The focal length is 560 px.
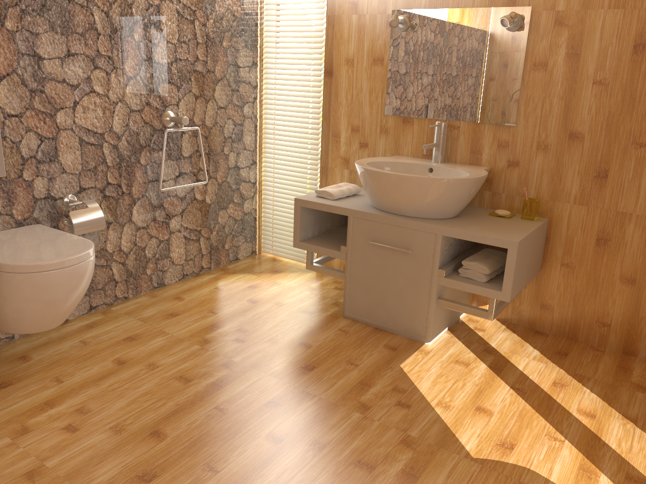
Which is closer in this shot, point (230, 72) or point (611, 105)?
point (611, 105)

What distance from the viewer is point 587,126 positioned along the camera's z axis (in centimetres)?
247

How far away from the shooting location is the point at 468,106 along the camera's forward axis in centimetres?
274

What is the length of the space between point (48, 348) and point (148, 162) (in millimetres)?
1009

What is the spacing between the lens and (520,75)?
2.57 metres

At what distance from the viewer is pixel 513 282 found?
2.32m

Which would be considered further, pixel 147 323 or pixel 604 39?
pixel 147 323

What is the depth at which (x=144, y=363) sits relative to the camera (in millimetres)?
2327

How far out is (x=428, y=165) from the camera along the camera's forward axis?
2.79 m

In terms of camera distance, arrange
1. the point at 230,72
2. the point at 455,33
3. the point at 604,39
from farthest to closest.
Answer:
1. the point at 230,72
2. the point at 455,33
3. the point at 604,39

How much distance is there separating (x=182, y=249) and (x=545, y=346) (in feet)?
6.45

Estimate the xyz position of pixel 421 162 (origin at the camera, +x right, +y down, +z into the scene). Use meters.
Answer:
(0.49, -0.40, 2.82)

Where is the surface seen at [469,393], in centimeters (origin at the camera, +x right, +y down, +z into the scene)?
(58, 60, 221)

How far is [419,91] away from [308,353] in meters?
1.44

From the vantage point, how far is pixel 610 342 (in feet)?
8.57

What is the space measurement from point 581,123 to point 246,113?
6.08 feet

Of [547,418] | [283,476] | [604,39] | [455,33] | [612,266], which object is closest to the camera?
[283,476]

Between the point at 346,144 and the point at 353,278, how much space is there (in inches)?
33.7

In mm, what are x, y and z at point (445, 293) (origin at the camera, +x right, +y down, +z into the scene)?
(578, 245, 2633)

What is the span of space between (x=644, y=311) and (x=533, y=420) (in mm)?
873

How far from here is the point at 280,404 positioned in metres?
2.09

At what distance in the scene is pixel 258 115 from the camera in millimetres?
3459

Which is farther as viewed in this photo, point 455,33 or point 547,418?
point 455,33
